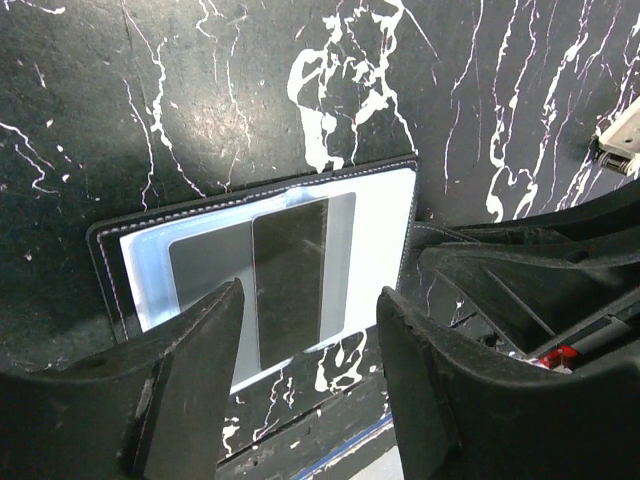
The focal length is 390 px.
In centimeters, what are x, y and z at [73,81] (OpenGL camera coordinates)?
(-6.9, 4.7, -11.2)

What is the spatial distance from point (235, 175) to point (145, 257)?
0.05m

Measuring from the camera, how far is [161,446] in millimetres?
72

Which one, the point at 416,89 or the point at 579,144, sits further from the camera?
the point at 579,144

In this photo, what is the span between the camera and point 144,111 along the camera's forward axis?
0.13m

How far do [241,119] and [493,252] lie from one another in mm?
141

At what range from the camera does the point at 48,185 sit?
120 millimetres

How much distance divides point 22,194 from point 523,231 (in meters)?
0.22

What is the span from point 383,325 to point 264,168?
78mm

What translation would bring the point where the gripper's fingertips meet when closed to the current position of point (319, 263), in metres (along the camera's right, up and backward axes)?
(0.005, 0.008, -0.049)

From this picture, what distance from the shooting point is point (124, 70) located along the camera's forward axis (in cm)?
11.8

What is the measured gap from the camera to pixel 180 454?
0.08 metres

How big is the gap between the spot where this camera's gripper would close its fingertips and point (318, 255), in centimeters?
4.8

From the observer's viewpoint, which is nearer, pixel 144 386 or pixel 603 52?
pixel 144 386

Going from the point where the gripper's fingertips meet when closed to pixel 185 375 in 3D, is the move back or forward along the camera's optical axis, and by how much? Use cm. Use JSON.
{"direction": "back", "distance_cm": 6.5}

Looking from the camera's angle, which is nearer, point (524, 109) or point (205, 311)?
point (205, 311)

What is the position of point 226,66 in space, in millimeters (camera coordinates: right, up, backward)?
(-30, 61, -134)

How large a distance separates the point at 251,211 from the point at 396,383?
0.09 metres

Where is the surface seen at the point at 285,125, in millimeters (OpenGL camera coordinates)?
(-11, 47, -156)

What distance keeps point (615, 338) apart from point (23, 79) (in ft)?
0.82

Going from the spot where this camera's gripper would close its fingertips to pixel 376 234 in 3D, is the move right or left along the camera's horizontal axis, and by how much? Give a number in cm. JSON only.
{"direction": "right", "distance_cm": 3.6}

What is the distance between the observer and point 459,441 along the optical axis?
0.213 feet

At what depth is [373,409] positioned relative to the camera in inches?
12.40

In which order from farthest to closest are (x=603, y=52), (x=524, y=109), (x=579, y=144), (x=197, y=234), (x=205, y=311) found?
(x=579, y=144) → (x=603, y=52) → (x=524, y=109) → (x=197, y=234) → (x=205, y=311)

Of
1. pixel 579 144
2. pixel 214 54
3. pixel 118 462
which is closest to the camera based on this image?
pixel 118 462

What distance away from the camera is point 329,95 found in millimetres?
162

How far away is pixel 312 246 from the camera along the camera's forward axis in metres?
0.19
